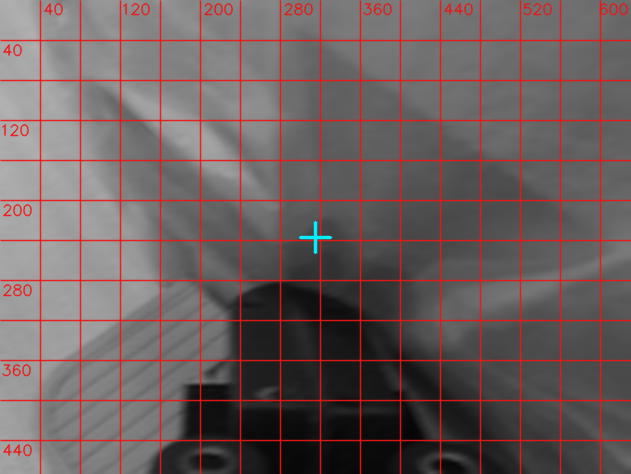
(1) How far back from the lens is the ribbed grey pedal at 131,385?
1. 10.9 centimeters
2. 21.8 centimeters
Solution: 1
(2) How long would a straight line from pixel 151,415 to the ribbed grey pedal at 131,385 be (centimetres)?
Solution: 0.6 centimeters.
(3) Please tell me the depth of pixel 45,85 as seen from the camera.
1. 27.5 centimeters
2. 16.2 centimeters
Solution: 2
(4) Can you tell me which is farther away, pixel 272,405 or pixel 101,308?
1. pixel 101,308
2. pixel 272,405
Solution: 1
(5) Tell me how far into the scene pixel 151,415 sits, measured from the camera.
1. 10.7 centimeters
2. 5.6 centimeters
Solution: 1
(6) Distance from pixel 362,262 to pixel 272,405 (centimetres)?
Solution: 2.1 centimeters.
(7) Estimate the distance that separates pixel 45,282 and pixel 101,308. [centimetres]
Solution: 1.2 centimeters.
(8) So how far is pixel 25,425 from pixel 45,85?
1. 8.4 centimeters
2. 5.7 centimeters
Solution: 1
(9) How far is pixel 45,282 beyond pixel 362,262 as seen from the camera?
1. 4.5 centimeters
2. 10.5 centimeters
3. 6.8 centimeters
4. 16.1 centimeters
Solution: 1
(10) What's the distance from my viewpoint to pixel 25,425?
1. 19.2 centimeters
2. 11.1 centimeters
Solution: 2
